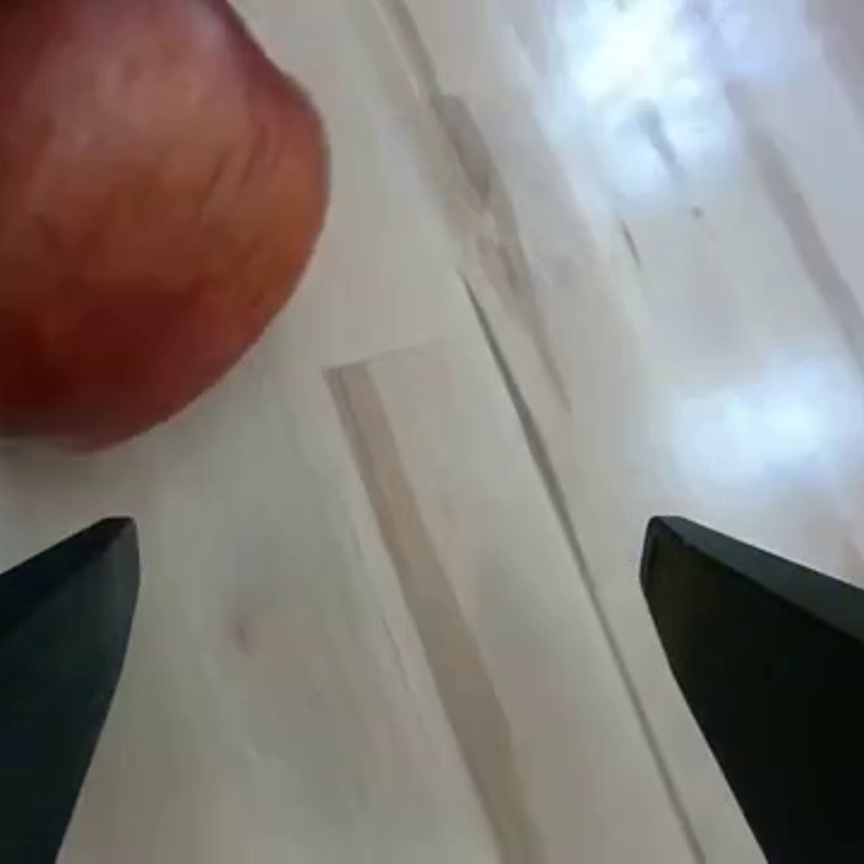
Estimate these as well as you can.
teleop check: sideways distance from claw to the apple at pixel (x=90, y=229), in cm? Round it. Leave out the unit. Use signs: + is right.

-4

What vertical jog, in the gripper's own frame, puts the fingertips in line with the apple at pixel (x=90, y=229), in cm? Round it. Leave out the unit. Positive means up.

4

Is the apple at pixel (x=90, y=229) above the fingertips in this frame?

yes

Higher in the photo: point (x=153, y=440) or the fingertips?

point (x=153, y=440)

